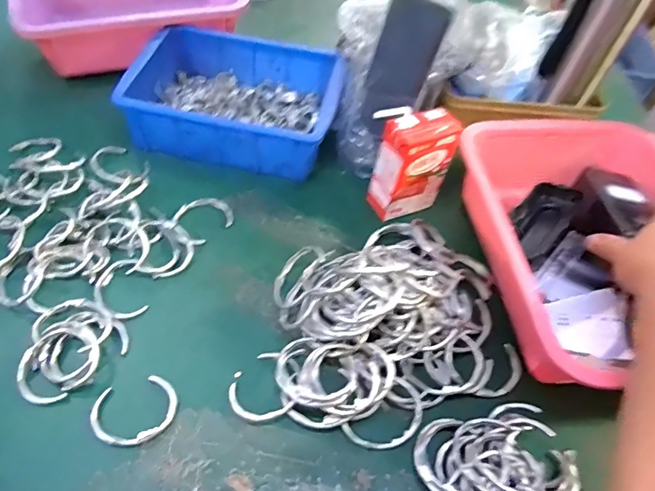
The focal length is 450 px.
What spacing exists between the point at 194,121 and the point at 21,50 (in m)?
0.320

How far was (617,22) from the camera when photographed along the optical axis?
552 millimetres

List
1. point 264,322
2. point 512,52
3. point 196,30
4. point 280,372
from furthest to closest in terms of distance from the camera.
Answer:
1. point 512,52
2. point 196,30
3. point 264,322
4. point 280,372

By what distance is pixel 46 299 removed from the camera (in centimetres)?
40.7

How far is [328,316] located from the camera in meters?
0.377

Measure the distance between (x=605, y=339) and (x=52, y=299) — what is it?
1.713ft

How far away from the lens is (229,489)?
0.328 meters

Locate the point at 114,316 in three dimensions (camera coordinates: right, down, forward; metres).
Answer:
(-0.199, 0.067, 0.396)

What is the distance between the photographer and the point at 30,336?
369mm

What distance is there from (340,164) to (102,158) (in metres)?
0.290

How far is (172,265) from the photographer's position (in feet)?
1.465

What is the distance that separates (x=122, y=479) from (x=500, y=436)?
30.3cm

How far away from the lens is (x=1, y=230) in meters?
0.437

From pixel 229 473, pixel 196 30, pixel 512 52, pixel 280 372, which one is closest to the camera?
pixel 229 473

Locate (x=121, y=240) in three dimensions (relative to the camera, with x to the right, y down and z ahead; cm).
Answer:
(-21.3, -0.5, 44.7)

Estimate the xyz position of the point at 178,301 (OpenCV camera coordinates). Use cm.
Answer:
(-14.9, 5.6, 42.8)

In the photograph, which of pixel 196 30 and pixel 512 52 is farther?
pixel 512 52

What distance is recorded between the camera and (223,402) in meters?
0.369

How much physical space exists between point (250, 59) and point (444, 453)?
52.9 centimetres

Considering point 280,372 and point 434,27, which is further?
point 434,27

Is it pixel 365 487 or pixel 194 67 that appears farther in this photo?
pixel 194 67

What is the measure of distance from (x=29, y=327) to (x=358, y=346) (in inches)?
11.73

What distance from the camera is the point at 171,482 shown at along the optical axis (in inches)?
12.77
